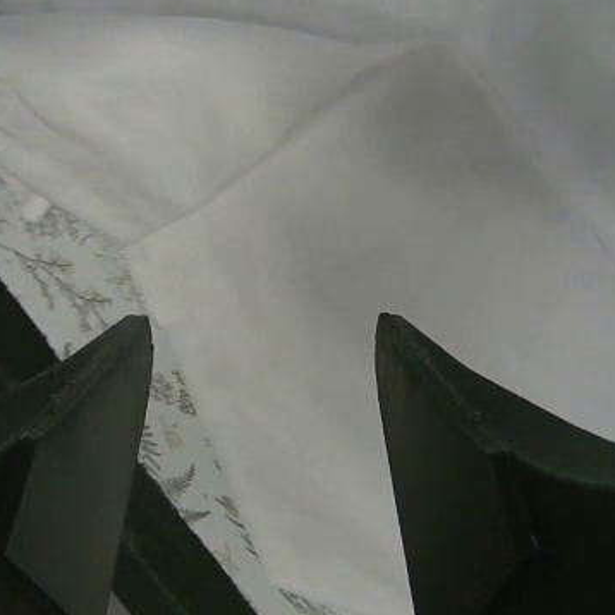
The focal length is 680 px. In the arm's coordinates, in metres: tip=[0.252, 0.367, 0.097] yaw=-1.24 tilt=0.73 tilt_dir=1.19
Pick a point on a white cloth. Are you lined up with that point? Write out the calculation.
White cloth: pixel (193, 23)
Spot straight below the gripper: (403, 219)
Offset right in the image ≈ -0.075 m
Offset up in the image ≈ 0.053 m
Image right, in the arm's axes = (cos(yaw), sin(yaw)) = (cos(-1.24), sin(-1.24)) = (0.325, -0.946)
Image up, in the arm's axes = (-sin(yaw), cos(yaw)) = (0.946, 0.325)
Move = offset right * image right + offset up * image up = -0.075 * (0.325, -0.946) + 0.053 * (0.946, 0.325) = (0.026, 0.088) m
Goal = tip + move = (0.252, 0.367) + (0.026, 0.088) = (0.278, 0.455) m
Length of the move = sqrt(0.026^2 + 0.088^2) = 0.092 m
Lined up (within 0.02 m)? 0.092 >= 0.02, so no
